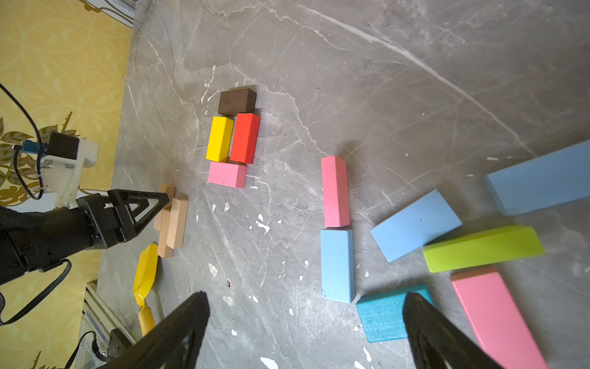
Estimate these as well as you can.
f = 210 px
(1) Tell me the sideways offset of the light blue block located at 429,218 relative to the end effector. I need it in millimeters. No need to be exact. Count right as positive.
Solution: 97
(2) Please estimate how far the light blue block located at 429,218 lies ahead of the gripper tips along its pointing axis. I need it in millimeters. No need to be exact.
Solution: 70
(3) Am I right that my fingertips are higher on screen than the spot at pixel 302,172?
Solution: no
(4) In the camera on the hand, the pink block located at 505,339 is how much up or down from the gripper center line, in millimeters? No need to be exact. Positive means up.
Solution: -55
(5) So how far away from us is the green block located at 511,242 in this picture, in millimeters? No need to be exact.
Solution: 125
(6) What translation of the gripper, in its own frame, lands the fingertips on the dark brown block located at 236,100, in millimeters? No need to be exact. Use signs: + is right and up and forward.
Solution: -90, 58, 239
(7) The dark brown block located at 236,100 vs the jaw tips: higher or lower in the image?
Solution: higher
